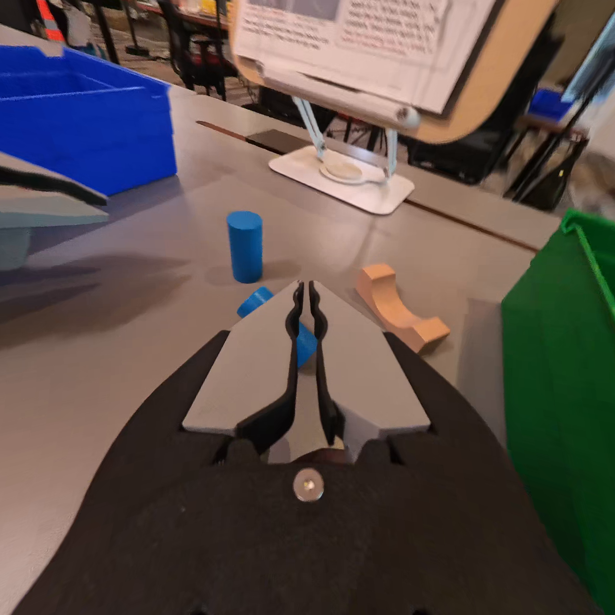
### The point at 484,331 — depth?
26cm.

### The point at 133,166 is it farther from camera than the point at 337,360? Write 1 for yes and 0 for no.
1

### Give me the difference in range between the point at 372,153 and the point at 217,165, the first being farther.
13cm.

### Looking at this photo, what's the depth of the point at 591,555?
10cm.

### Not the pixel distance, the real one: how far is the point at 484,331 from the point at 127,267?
35cm.

